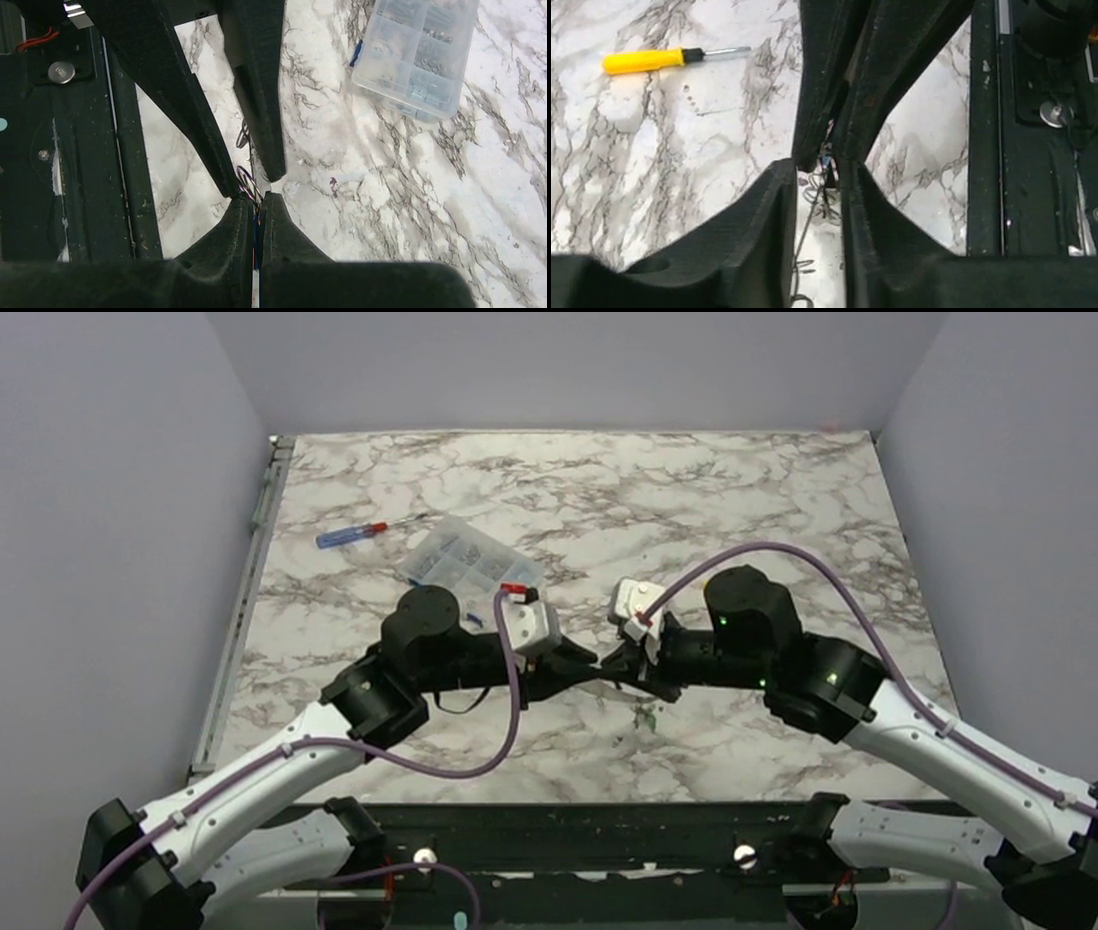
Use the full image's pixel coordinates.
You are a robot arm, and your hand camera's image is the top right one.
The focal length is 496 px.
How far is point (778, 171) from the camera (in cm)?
13.1
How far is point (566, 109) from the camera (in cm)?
47.4
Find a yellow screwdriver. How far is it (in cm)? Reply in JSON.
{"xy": [650, 61], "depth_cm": 48.7}
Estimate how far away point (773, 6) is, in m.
0.543
